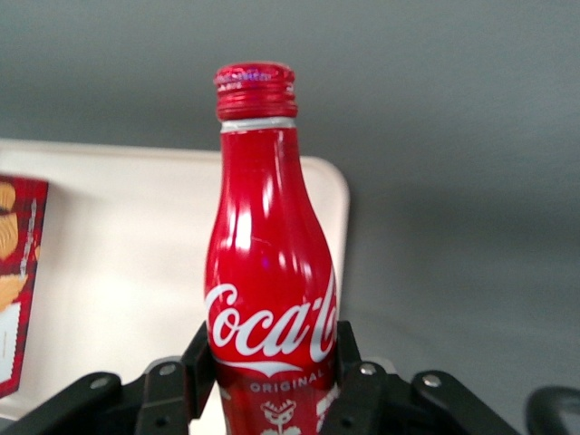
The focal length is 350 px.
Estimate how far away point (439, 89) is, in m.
0.277
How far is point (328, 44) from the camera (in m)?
0.292
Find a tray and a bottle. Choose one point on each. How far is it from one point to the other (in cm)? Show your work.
Tray: at (118, 304), depth ≈ 31.5 cm
Bottle: at (270, 289), depth ≈ 11.2 cm
Difference across the image ≈ 16.2 cm
Depth difference = 31.5 - 11.2 = 20.3 cm
Distance = √(difference across the image² + depth difference²) = √(16.2² + 20.3²) = 26.0 cm
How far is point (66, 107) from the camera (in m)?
0.331
